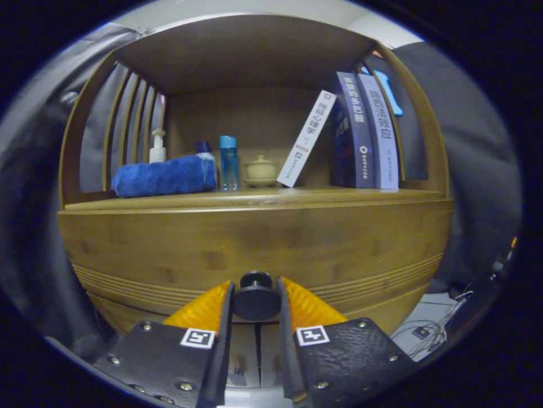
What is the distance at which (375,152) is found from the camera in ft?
0.840

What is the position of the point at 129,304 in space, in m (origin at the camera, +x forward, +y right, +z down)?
(0.131, -0.157, 0.128)

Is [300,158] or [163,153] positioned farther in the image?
[163,153]

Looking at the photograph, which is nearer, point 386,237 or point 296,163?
point 386,237

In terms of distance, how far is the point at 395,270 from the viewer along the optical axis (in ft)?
0.509

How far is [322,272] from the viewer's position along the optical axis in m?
0.145

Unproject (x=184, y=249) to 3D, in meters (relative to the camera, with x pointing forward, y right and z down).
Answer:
(0.133, -0.069, 0.042)

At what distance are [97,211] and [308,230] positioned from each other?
0.673 feet

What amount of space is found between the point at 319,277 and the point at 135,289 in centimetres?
18.3

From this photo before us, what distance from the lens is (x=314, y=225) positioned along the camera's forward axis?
0.459ft

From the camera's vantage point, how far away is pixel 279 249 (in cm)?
13.9

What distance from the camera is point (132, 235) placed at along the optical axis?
0.418 feet

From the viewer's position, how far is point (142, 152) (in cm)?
35.7

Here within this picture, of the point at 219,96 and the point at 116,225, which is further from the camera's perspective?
the point at 219,96

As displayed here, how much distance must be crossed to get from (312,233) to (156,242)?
12.8 centimetres

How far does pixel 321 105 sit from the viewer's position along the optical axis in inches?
12.36

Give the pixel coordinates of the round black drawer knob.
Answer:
(255, 297)

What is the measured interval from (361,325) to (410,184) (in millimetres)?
283
